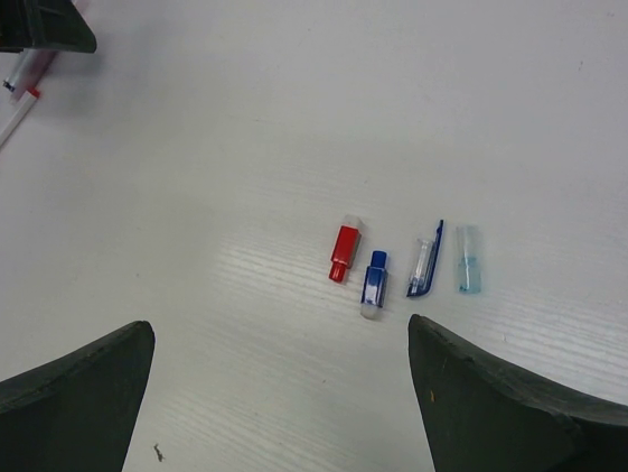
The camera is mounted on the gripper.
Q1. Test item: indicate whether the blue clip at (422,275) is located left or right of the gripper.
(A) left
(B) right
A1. (B)

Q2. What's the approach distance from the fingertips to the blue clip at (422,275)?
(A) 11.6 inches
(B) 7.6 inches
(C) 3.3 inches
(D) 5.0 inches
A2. (C)

